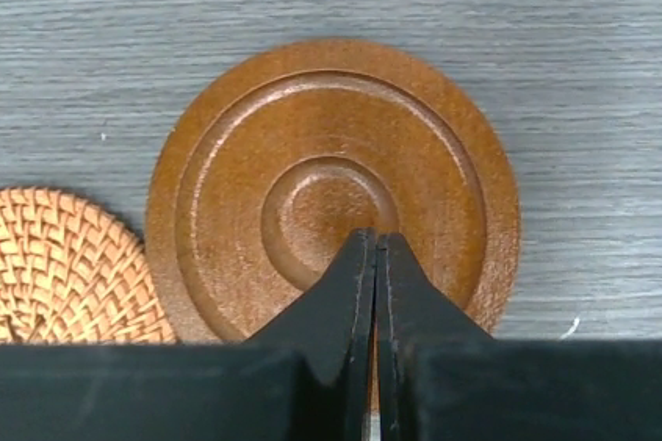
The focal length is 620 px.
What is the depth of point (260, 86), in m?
0.18
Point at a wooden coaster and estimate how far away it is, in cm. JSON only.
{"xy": [321, 139], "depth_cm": 18.0}
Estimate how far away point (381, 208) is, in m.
0.18
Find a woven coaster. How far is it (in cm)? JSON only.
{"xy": [28, 265], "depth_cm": 19.0}
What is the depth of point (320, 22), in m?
0.19
